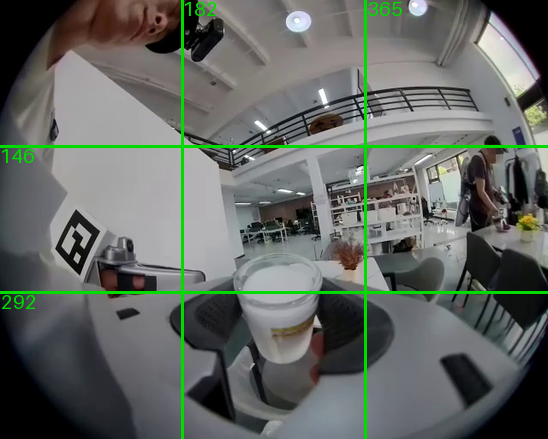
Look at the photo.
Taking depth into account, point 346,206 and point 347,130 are 1.6 meters apart.
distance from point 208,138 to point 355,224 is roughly 6.4 meters
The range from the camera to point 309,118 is 2.8 meters.
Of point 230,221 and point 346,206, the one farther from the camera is point 230,221.
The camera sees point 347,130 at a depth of 2.2 meters.
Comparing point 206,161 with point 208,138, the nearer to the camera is point 206,161.
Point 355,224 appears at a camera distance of 2.5 meters.
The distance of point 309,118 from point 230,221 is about 4.6 meters.
